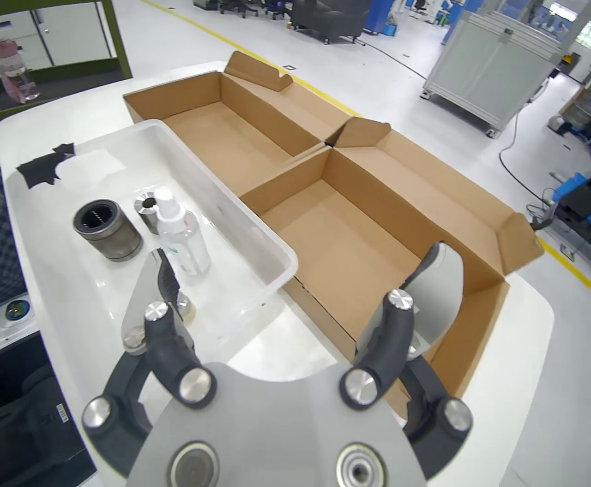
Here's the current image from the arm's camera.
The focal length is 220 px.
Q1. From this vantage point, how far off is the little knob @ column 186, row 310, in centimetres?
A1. ~25.4 cm

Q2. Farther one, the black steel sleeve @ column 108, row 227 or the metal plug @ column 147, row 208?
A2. the metal plug

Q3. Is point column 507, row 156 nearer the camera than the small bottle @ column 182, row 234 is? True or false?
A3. false

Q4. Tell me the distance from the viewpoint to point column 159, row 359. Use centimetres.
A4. ~6.6 cm

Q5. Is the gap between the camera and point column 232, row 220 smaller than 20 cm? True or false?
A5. false

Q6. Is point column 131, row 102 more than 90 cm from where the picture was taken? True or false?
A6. false

